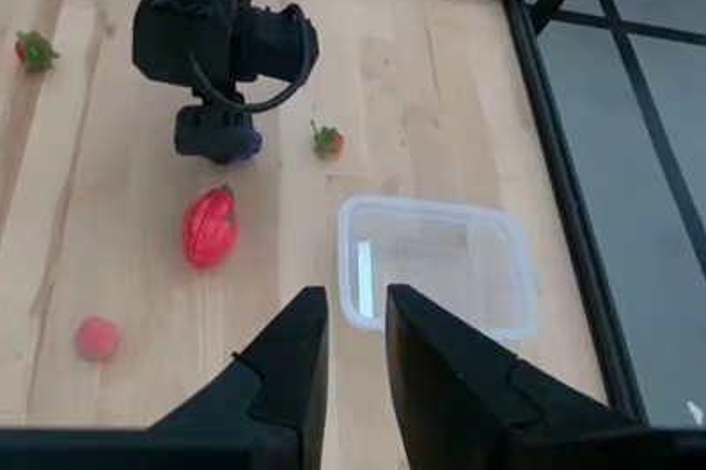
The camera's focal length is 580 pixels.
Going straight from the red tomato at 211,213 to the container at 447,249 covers 9 inches.
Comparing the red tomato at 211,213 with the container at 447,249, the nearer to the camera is the red tomato.
